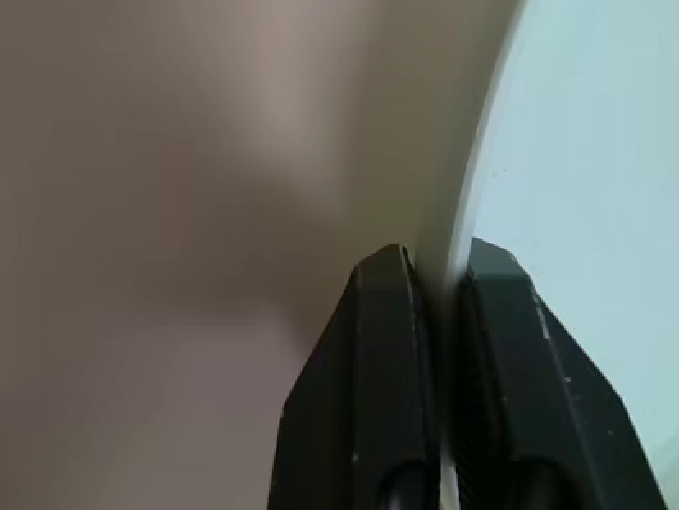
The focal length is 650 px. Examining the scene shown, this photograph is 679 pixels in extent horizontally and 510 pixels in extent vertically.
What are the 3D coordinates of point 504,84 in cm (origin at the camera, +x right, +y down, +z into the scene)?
(1.8, -1.8, 6.8)

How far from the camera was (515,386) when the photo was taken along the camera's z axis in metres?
0.066

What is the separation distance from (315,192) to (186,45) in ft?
0.112

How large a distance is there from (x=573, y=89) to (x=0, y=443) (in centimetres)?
10.8

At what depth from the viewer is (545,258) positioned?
0.122 metres

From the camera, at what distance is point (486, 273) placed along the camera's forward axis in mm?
76

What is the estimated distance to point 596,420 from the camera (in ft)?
0.213

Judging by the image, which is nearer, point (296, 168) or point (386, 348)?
point (386, 348)

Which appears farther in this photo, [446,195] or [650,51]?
[650,51]

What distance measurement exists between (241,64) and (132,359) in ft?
0.166

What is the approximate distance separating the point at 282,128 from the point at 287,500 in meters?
0.069

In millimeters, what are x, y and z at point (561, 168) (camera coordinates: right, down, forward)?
(42, -16, 120)

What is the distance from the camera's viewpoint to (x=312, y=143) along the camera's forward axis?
0.116m

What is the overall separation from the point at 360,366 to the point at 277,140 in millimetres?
57

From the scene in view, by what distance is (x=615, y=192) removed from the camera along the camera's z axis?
12.9 cm

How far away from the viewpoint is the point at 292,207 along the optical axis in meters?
0.116

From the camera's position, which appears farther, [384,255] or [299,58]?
[299,58]

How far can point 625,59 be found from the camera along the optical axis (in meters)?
0.122

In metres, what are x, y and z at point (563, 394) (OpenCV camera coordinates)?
(0.023, 0.014, 0.066)

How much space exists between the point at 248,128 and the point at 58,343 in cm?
4.5

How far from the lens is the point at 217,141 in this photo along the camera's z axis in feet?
0.348
